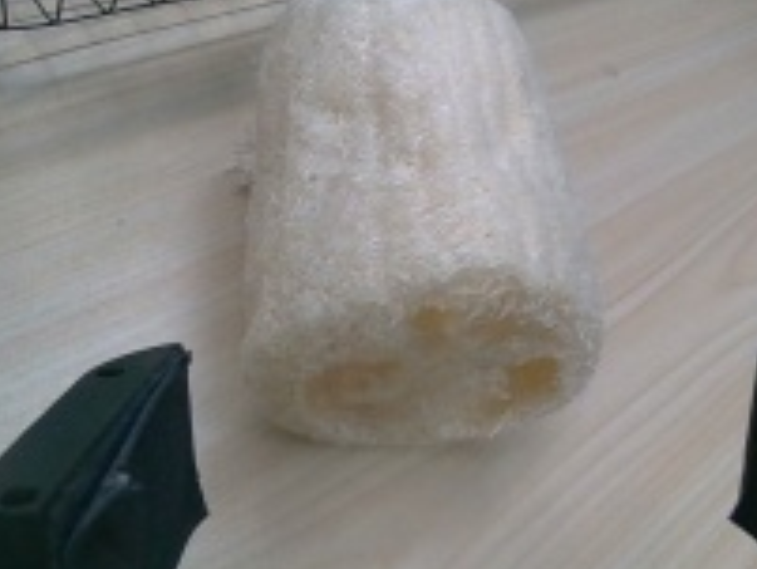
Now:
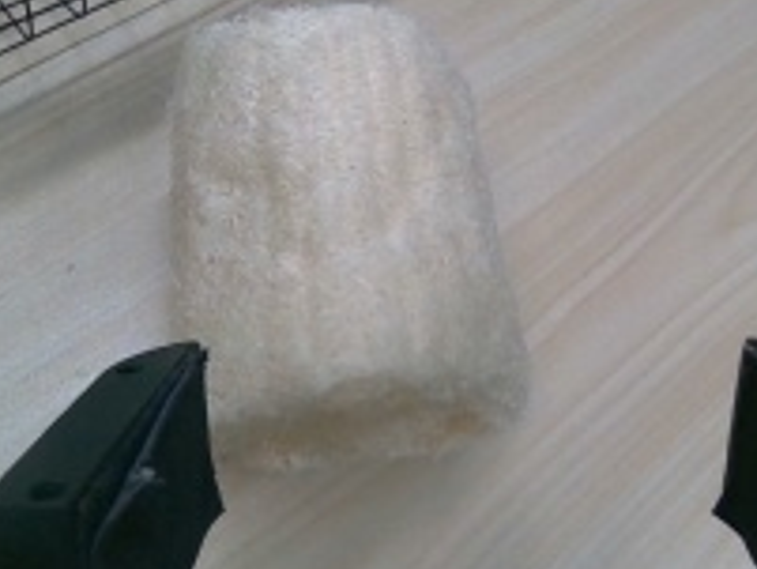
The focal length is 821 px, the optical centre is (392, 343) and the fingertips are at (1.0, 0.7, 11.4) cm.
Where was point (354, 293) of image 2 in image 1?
[472, 198]
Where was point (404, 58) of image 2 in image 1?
[501, 30]
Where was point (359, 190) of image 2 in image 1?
[470, 121]
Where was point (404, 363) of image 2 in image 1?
[523, 264]
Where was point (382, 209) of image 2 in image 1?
[489, 141]
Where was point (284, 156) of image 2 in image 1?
[396, 86]
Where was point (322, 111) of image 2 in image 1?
[432, 55]
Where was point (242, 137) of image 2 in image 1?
[353, 71]
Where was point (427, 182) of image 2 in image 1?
[522, 134]
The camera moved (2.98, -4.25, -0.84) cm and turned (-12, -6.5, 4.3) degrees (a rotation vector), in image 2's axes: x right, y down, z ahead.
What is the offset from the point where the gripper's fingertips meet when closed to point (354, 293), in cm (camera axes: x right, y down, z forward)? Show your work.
Match in image 1: (472, 198)
Lens distortion: small
Without the rotation = (472, 198) rotated by (12, 6.5, -4.3) degrees = (557, -3)
Shift in y = -3 - 293 = -296 px
Pixels from centre = -3 - 343 = -346 px
Depth = (focal length * move down - pixels from centre * move ahead) / shift = (821 * (-4.25) - (-346) * (-0.84)) / (-296) = (-3489.25 - 290.64) / (-296) = -3779.89 / (-296) = 12.8 cm
Right of the camera = (x - centre x) * depth / focal length = (354 - 392) * 12.8 / 821 = -0.6 cm
Down from the camera = (y - centre y) * depth / focal length = (293 - 343) * 12.8 / 821 = -0.8 cm
Offset = (right, down, depth) - fingertips = (-0.6, -0.8, 12.8) - (1.0, 0.7, 11.4) = (-1.6, -1.5, 1.4) cm
Between the fingers? no
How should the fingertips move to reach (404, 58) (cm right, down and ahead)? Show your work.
Match in image 1: (501, 30)
Lens distortion: small
Without the rotation = (501, 30) rotated by (12, 6.5, -4.3) degrees = (582, -210)
Shift in y = -210 - 58 = -268 px
Pixels from centre = -210 - 343 = -553 px
Depth = (focal length * move down - pixels from centre * move ahead) / shift = (821 * (-4.25) - (-553) * (-0.84)) / (-268) = (-3489.25 - 464.52) / (-268) = -3953.77 / (-268) = 14.8 cm
Right of the camera = (x - centre x) * depth / focal length = (404 - 392) * 14.8 / 821 = 0.2 cm
Down from the camera = (y - centre y) * depth / focal length = (58 - 343) * 14.8 / 821 = -5.1 cm
Offset = (right, down, depth) - fingertips = (0.2, -5.1, 14.8) - (1.0, 0.7, 11.4) = (-0.8, -5.8, 3.4) cm
Between the fingers? no
